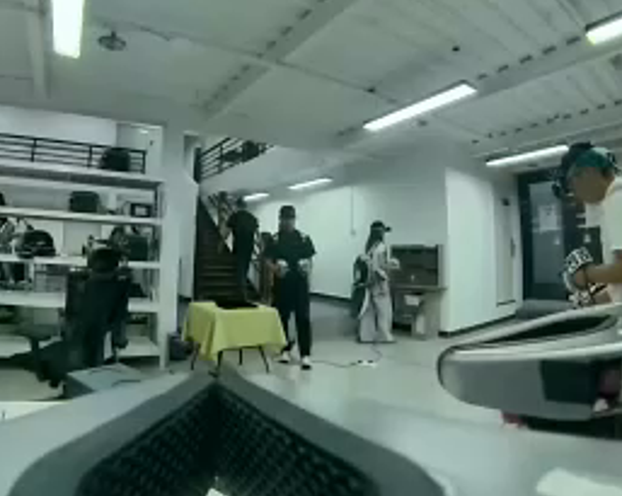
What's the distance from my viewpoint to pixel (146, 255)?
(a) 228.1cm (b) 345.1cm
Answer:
b
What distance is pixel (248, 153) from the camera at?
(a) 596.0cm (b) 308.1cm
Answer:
a
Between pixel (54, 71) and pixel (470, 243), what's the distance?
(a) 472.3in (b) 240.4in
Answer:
b
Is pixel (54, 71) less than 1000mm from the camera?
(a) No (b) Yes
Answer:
a
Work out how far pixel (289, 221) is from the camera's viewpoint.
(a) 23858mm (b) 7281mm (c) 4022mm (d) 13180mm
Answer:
c
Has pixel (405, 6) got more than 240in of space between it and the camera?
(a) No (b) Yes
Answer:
a
